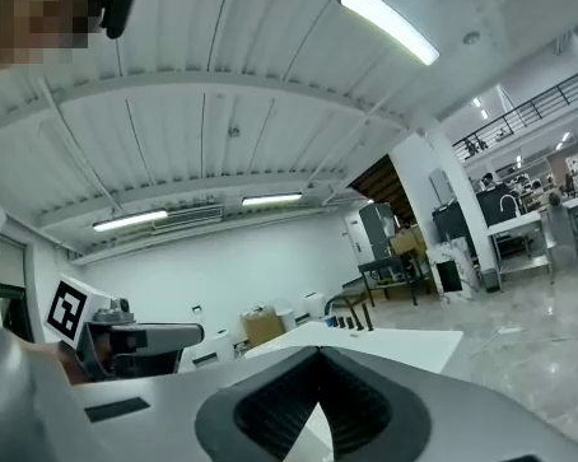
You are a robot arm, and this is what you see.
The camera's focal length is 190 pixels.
The distance from the camera to the point at column 330, row 197 is 4.7 m.
For the point at column 474, row 232 versus the point at column 457, row 318, the deeper object is the point at column 474, row 232.
How much farther the point at column 232, row 145 is than the point at column 367, row 80 from the camera: 0.6 m.
Relative to the camera, the point at column 255, row 288 sits at a depth of 4.3 m.
Relative to the camera, the point at column 433, row 273 sits at a depth of 2.2 m.
The straight-line distance between the point at column 330, row 197 and the point at column 457, row 318 is 3.7 m.
